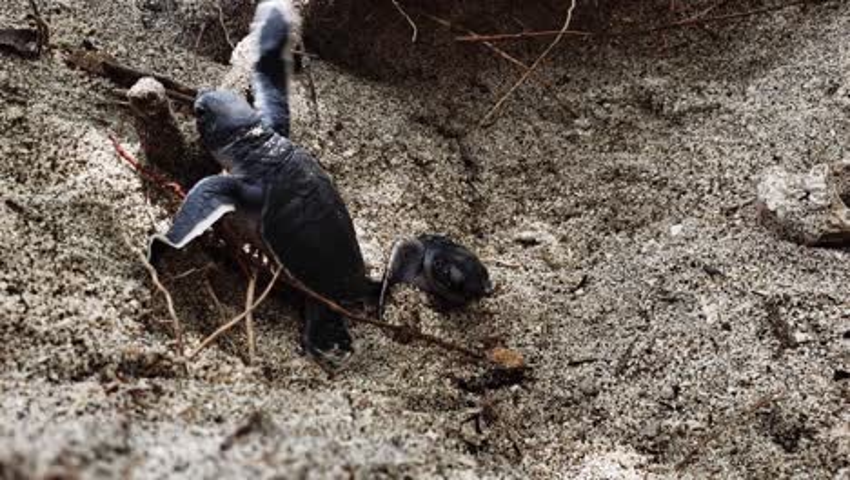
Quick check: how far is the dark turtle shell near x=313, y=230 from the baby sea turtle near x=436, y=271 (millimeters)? 44mm
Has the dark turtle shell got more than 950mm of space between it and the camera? no
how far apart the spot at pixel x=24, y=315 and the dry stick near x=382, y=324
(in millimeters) 105mm
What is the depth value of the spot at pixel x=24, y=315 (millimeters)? 353mm
